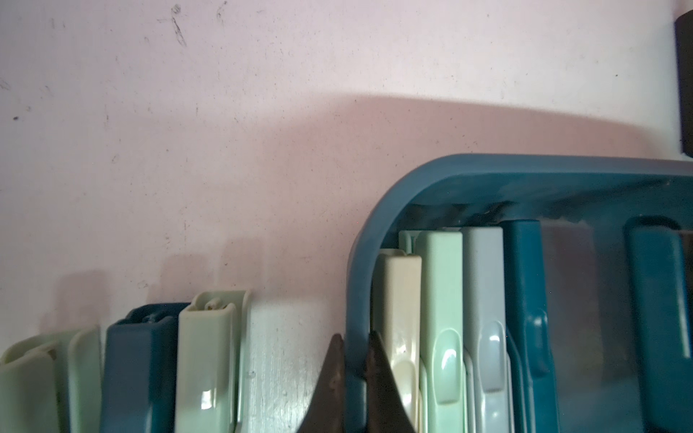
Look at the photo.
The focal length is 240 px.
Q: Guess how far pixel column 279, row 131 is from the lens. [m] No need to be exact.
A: Around 0.15 m.
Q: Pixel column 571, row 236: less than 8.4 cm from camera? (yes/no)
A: no
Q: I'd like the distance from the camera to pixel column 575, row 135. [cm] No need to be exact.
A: It's about 20 cm away.
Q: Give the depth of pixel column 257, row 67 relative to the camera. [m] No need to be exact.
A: Estimated at 0.15 m.
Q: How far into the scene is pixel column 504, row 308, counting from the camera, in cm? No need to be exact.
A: Approximately 13 cm.
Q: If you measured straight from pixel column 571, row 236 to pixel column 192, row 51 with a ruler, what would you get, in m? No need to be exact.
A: My estimate is 0.28 m.
